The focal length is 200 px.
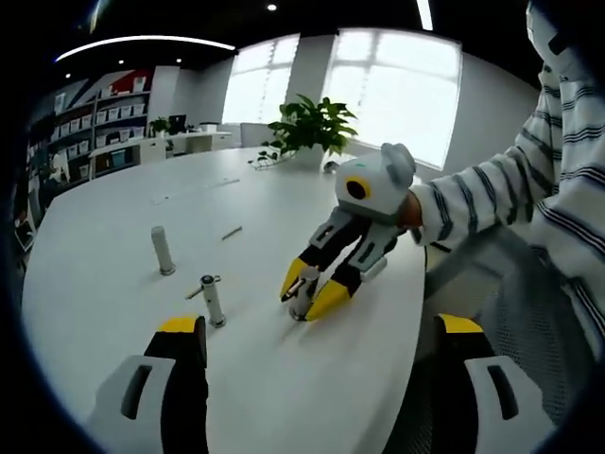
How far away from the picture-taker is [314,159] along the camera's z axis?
916 millimetres

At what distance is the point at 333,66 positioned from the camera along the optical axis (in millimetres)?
2130

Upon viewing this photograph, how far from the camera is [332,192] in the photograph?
0.649 m

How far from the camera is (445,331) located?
0.248 feet

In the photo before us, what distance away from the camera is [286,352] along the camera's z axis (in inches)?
6.72

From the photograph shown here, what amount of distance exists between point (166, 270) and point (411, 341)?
327mm

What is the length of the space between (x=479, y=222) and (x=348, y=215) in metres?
0.194

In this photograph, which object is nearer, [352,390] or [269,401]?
[269,401]

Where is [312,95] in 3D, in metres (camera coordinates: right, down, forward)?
(-0.054, -1.949, 2.391)

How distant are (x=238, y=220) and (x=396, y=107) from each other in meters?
2.499

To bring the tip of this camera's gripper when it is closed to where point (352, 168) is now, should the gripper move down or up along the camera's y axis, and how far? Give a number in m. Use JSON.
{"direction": "up", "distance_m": 0.120}

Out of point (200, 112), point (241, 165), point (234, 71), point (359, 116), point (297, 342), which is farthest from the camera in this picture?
point (200, 112)

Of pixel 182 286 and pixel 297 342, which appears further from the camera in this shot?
pixel 182 286

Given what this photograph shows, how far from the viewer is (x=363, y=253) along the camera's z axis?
200mm

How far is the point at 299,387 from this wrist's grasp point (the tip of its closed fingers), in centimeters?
8.6

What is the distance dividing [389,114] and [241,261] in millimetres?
2556

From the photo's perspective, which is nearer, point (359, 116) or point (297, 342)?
point (297, 342)

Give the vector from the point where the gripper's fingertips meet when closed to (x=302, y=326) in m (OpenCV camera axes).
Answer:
(-0.019, 0.045, 0.087)

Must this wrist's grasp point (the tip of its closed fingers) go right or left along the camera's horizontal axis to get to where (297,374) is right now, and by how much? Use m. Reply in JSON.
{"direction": "left", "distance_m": 0.021}

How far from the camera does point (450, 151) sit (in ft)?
6.057

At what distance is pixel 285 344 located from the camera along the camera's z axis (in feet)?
0.585

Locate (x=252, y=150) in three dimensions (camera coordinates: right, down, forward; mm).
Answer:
(-409, -522, 1180)

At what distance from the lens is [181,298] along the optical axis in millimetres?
190

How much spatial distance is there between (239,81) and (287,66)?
1302 mm

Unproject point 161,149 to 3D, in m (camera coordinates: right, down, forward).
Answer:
(-2.129, -1.122, 1.974)

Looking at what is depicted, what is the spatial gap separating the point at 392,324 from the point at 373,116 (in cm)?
259.8

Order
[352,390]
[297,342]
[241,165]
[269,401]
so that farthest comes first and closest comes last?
[241,165]
[297,342]
[352,390]
[269,401]
